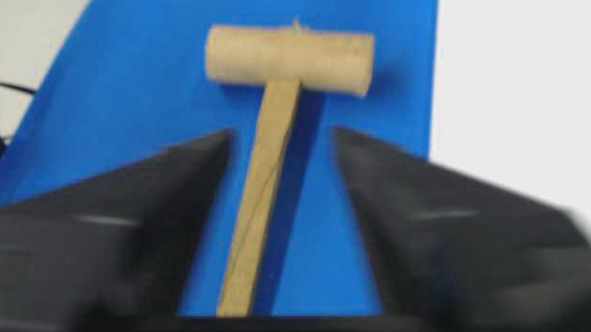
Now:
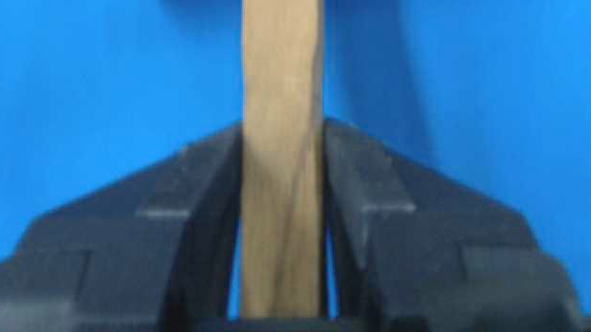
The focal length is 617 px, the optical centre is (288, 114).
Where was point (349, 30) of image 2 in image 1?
[329, 123]
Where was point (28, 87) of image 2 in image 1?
[162, 125]
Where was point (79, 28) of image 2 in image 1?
[195, 102]
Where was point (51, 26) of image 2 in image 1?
[181, 99]
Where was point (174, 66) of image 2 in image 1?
[241, 125]
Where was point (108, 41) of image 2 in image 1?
[210, 110]
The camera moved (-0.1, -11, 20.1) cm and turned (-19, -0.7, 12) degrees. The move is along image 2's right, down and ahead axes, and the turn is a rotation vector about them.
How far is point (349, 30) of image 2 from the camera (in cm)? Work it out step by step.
In image 1: (329, 123)
Lens distortion: small
With the camera's turn undone = (329, 123) rotated by (19, 0.7, -12) degrees = (318, -97)
Parallax in y = -97 - 30 = -127 px
Pixels from centre = -97 - 114 = -211 px
Depth = (focal length * move down - pixels from centre * move ahead) / parallax = (617 * (-11) - (-211) * 20.1) / (-127) = (-6787 - (-4241.1)) / (-127) = -2545.9 / (-127) = 20.0 cm
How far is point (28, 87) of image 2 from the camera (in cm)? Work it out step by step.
In image 1: (162, 125)
Lens distortion: small
With the camera's turn undone = (162, 125) rotated by (19, 0.7, -12) degrees = (148, -57)
Parallax in y = -57 - 87 = -144 px
Pixels from centre = -57 - 114 = -171 px
Depth = (focal length * move down - pixels from centre * move ahead) / parallax = (617 * (-11) - (-171) * 20.1) / (-144) = (-6787 - (-3437.1)) / (-144) = -3349.9 / (-144) = 23.3 cm
